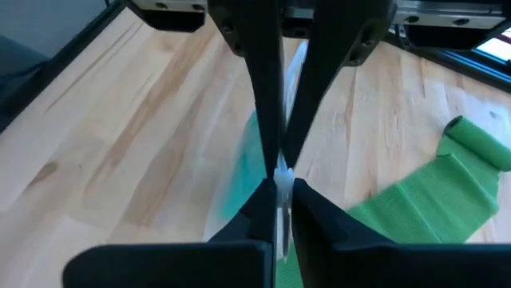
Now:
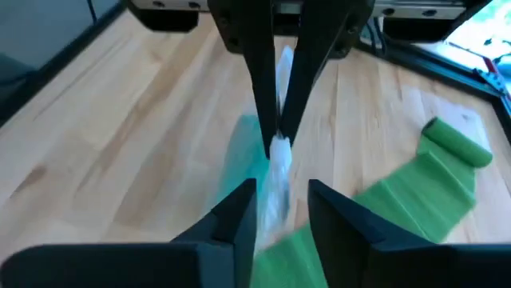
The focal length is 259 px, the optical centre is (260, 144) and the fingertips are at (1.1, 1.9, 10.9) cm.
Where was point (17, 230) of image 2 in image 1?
[28, 227]
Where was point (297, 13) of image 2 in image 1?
[309, 18]
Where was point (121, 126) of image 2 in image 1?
[132, 119]
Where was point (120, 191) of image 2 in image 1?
[130, 188]
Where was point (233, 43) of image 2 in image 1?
[238, 49]
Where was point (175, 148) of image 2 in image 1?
[186, 143]
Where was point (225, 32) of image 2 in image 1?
[229, 38]
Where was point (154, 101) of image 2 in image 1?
[165, 92]
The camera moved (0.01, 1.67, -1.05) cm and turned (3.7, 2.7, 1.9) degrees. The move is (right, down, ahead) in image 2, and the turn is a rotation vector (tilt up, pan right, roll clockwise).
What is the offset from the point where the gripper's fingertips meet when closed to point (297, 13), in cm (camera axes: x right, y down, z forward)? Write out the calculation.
Same point in image 1: (309, 18)
Lens distortion: small
Corrected for the turn = (309, 18) rotated by (-3.7, -2.7, -1.9) degrees = (291, 38)
Shift in y = 38 - 13 = 25 px
Pixels from centre = 38 - 144 = -106 px
Depth = (focal length · move down - pixels from centre · move ahead) / shift = (259 · 1.67 - (-106) · (-1.05)) / 25 = (432.53 - 111.3) / 25 = 321.23 / 25 = 12.8 cm
Right of the camera = (x - centre x) · depth / focal length = (297 - 260) · 12.8 / 259 = 1.8 cm
Down from the camera = (y - centre y) · depth / focal length = (13 - 144) · 12.8 / 259 = -6.5 cm
Offset = (right, down, depth) - fingertips = (1.8, -6.5, 12.8) - (1.1, 1.9, 10.9) = (0.7, -8.4, 1.9) cm
Is that point where the fingertips would close? no
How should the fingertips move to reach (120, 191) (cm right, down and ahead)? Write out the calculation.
Same point in image 1: (130, 188)
Lens distortion: small
Corrected for the turn = (130, 188) rotated by (-3.7, -2.7, -1.9) degrees = (114, 211)
Shift in y = 211 - 191 = 20 px
Pixels from centre = 211 - 144 = 67 px
Depth = (focal length · move down - pixels from centre · move ahead) / shift = (259 · 1.67 - 67 · (-1.05)) / 20 = (432.53 - (-70.35)) / 20 = 502.88 / 20 = 25.1 cm
Right of the camera = (x - centre x) · depth / focal length = (120 - 260) · 25.1 / 259 = -13.6 cm
Down from the camera = (y - centre y) · depth / focal length = (191 - 144) · 25.1 / 259 = 4.6 cm
Offset = (right, down, depth) - fingertips = (-13.6, 4.6, 25.1) - (1.1, 1.9, 10.9) = (-14.7, 2.7, 14.2) cm
Is that point where the fingertips would close? no
